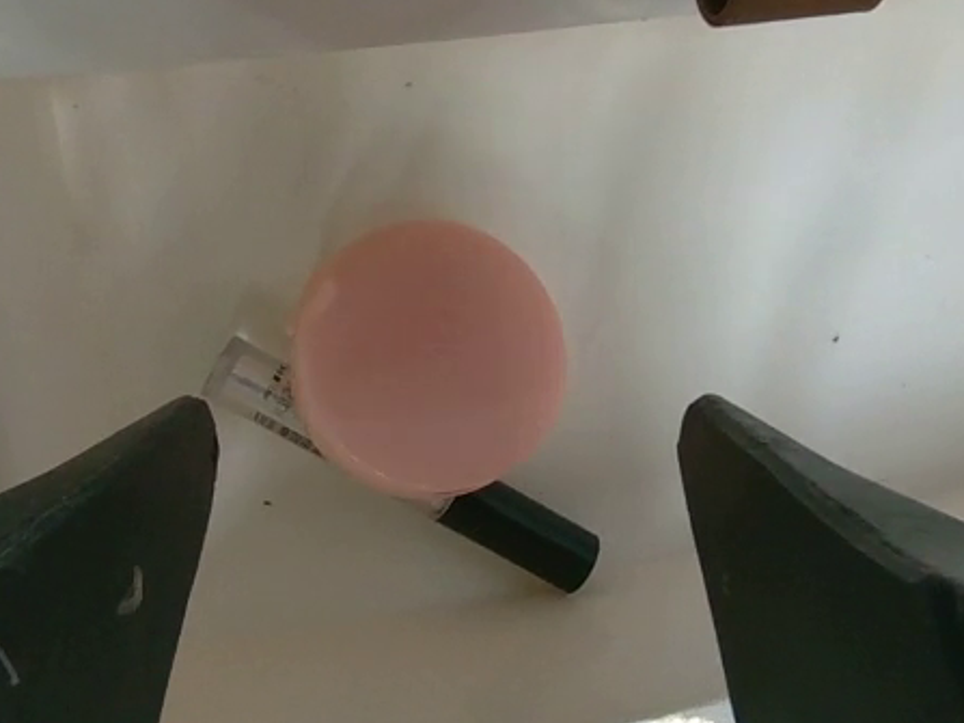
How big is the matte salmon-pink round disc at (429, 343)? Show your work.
Physical size ≈ 5.4 cm
Opposite edges: (429, 221), (429, 495)
Size in the image = 495 - 221 = 274 px
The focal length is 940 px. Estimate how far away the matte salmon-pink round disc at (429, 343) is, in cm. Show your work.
Depth = focal length · physical size / size in the image = 940 · 5.4 / 274 = 18.5 cm
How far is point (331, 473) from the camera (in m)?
0.20
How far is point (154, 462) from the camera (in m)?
0.12
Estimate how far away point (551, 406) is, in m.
0.18
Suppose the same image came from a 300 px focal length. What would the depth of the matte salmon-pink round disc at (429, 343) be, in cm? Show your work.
Depth = focal length · physical size / size in the image = 300 · 5.4 / 274 = 5.9 cm
